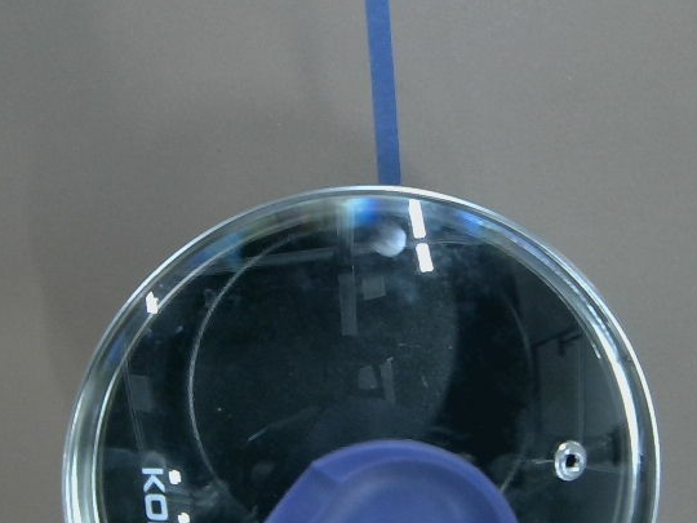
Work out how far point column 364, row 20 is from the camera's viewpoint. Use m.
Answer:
Looks like 0.251 m.
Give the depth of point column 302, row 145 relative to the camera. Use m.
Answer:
Roughly 0.255 m.
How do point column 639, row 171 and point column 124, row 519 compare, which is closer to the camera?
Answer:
Point column 124, row 519 is the nearer one.
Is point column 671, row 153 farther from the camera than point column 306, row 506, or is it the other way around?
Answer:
Point column 671, row 153 is more distant.
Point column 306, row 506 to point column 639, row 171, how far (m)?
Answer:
Straight line: 0.206 m.
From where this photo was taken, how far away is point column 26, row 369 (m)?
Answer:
Close to 0.262 m.
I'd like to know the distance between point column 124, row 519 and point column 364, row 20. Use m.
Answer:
approx 0.207 m
